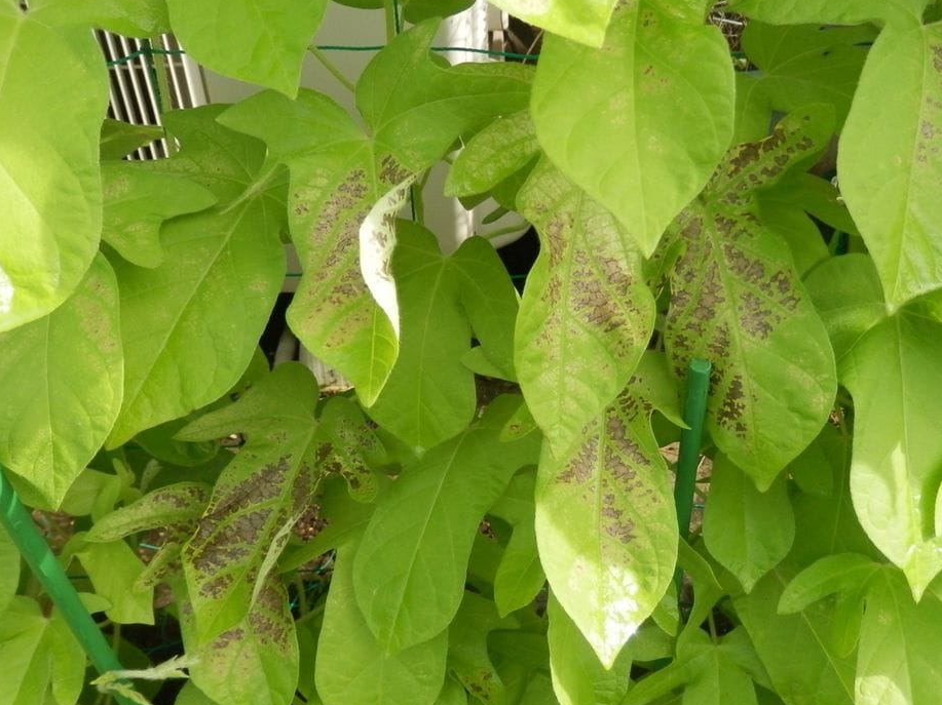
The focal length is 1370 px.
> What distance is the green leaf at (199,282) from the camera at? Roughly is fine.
23 in
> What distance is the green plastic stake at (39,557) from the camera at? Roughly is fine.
25 in
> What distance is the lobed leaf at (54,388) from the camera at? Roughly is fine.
21 in
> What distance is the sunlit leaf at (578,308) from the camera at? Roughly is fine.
21 in
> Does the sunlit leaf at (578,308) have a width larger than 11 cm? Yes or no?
no
